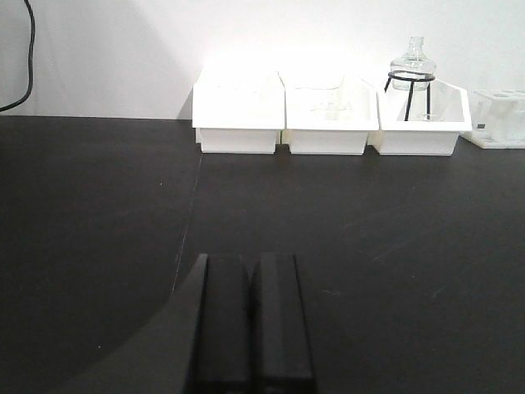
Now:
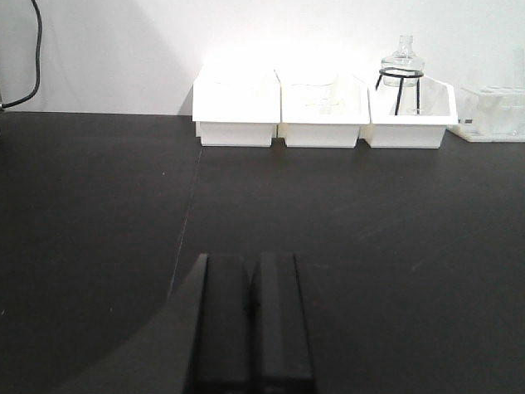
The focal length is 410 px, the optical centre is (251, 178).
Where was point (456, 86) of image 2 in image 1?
[469, 90]
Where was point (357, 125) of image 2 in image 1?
[365, 131]
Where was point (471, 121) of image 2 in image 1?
[484, 126]
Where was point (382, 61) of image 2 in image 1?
[391, 64]
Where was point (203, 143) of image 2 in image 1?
[203, 150]
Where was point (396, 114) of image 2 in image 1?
[406, 120]
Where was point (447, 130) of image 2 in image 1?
[460, 136]
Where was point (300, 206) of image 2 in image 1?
[307, 220]
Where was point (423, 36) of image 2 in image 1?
[433, 38]
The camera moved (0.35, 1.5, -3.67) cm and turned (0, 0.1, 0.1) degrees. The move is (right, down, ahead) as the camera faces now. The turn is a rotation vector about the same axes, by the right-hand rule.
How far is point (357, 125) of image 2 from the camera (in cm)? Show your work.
Same point in image 1: (365, 131)
Lens distortion: small
Without the rotation = (365, 131) rotated by (0, -0.1, -0.1) degrees = (364, 131)
Disparity in x = 364 - 357 = 7 px, too small to triangulate
Depth ≈ 72.6 cm
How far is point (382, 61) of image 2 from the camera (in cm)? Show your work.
Same point in image 1: (391, 64)
Lens distortion: small
Without the rotation = (391, 64) rotated by (0, -0.1, -0.1) degrees = (390, 64)
Disparity in x = 390 - 382 = 8 px, too small to triangulate
Depth ≈ 77.4 cm
